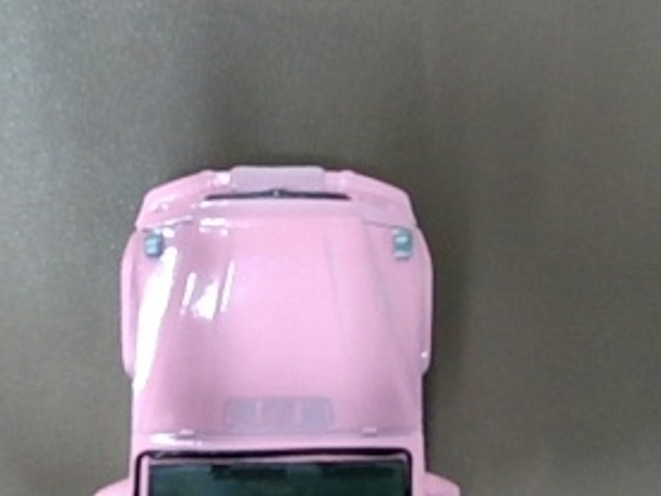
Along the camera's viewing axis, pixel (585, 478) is 0.182 m out.
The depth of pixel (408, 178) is 0.170 m.
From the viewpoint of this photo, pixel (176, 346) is 0.141 m away.
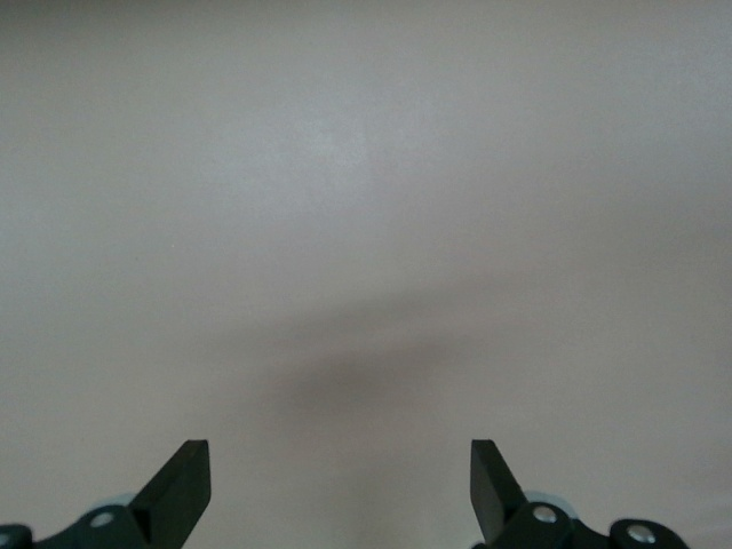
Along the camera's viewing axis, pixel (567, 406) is 0.626 m out.
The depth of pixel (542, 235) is 0.587 m.
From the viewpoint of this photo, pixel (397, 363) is 0.602 m away.
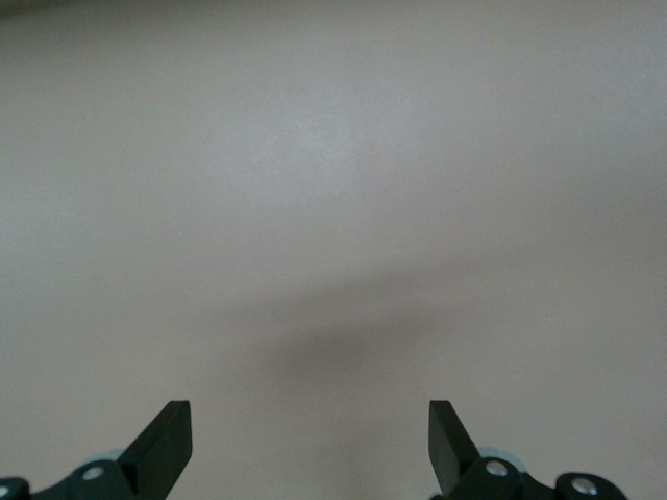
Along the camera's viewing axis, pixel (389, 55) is 0.545 m out.
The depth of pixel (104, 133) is 0.554 m.
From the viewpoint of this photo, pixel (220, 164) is 0.563 m away.
